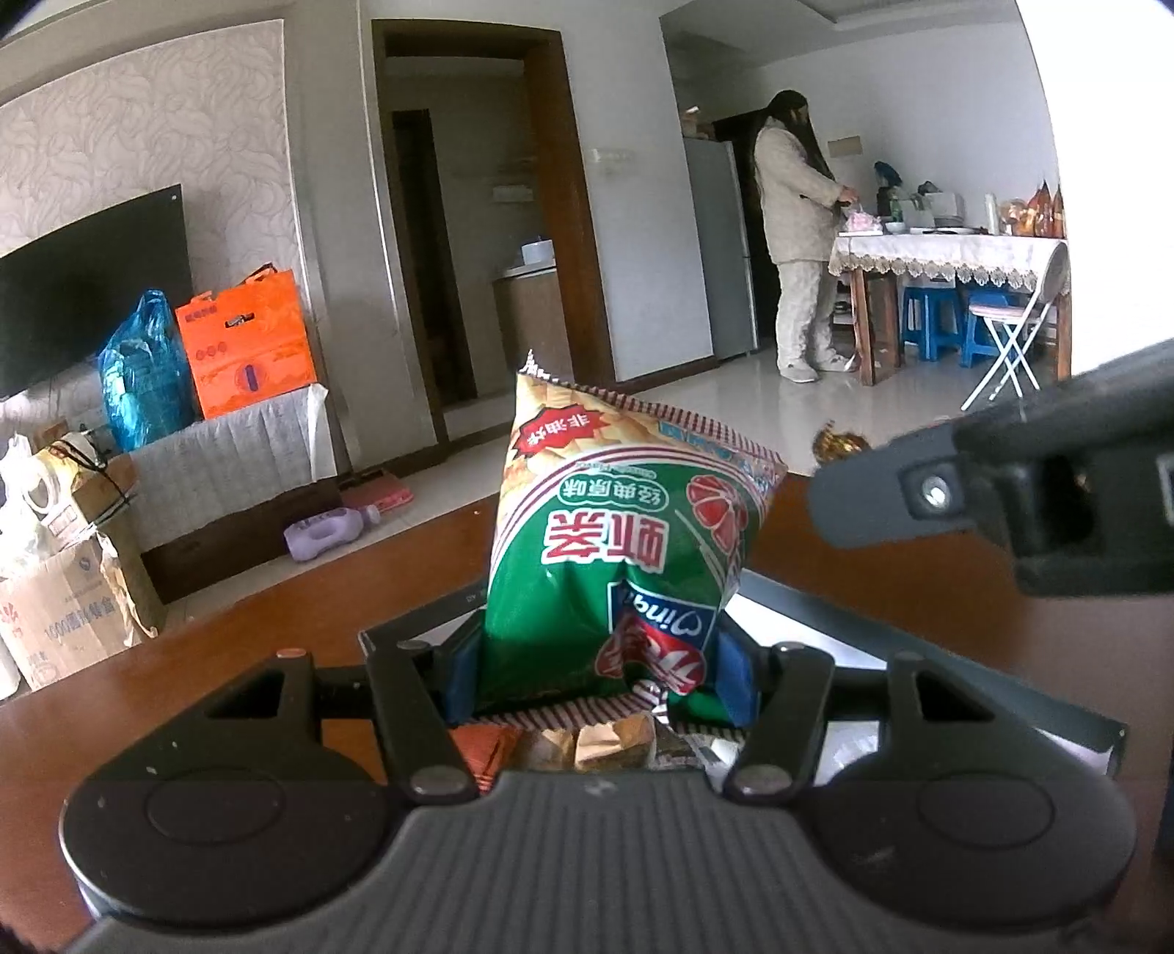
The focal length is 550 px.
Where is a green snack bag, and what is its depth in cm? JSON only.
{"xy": [633, 508], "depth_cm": 13.3}
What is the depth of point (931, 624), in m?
0.26
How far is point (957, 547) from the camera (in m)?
0.33
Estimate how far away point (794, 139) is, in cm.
236.3
